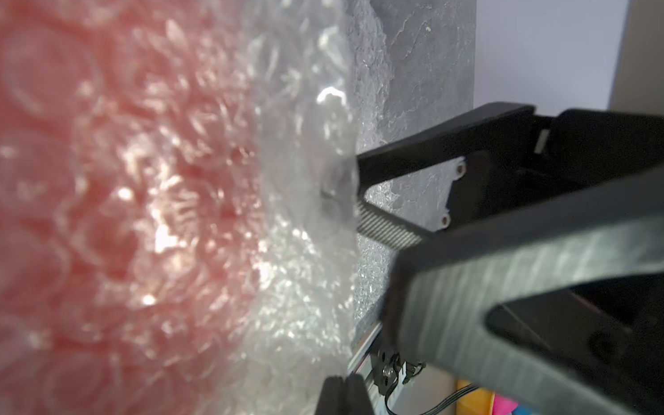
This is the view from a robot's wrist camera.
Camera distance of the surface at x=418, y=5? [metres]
about 0.298 metres
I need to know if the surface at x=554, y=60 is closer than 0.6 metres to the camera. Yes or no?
yes
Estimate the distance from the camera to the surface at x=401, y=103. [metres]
about 0.291 metres
